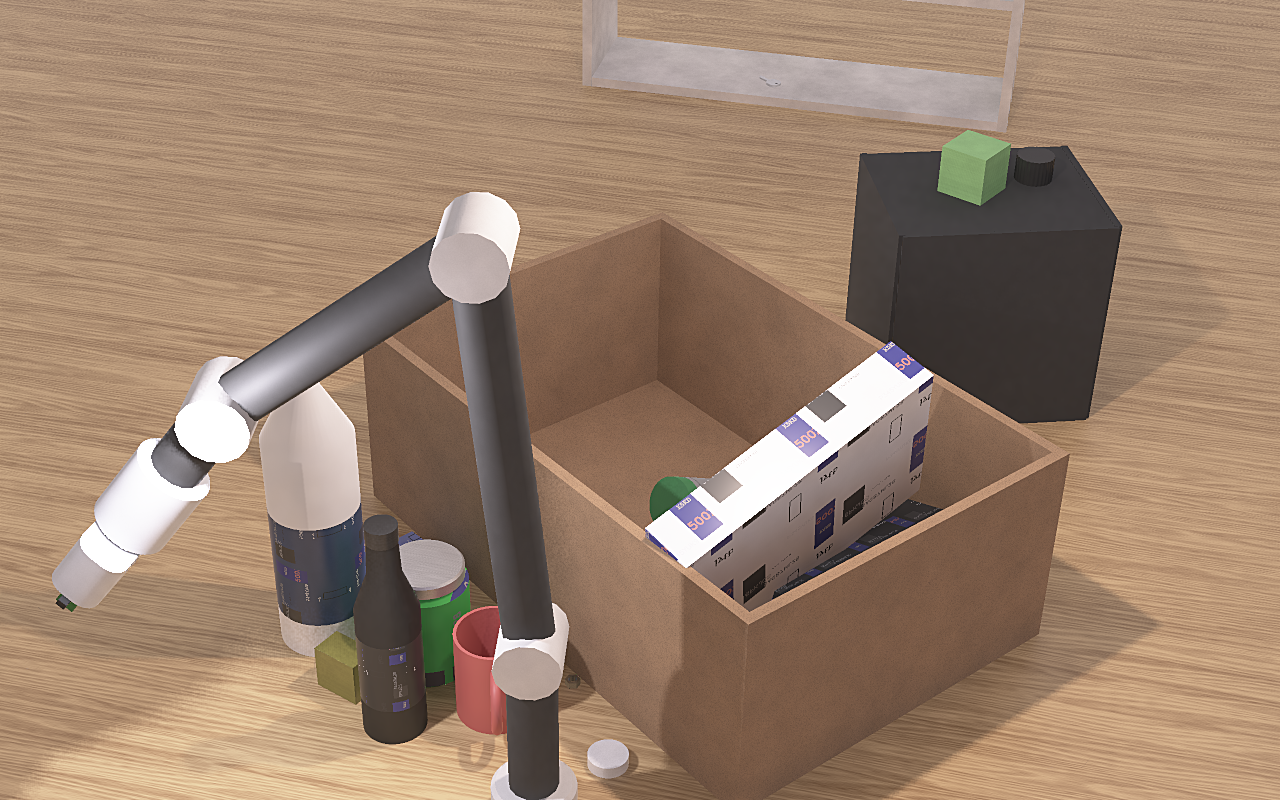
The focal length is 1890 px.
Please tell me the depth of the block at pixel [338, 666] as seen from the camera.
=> 1.8 m
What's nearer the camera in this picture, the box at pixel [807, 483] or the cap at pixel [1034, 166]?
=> The box
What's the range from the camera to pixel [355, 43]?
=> 3.1 m
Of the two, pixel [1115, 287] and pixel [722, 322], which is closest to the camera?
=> Pixel [722, 322]
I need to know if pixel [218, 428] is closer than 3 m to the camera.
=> Yep
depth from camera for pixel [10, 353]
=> 2.3 m
